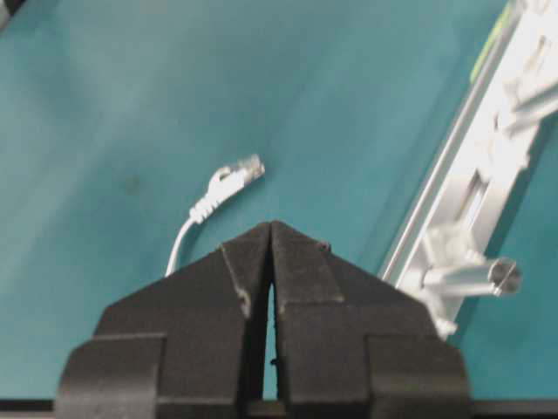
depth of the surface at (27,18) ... 10 in
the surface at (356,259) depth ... 11 in
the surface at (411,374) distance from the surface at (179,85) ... 9 in
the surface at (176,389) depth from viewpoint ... 3 in
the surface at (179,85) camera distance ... 11 in
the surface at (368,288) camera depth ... 4 in
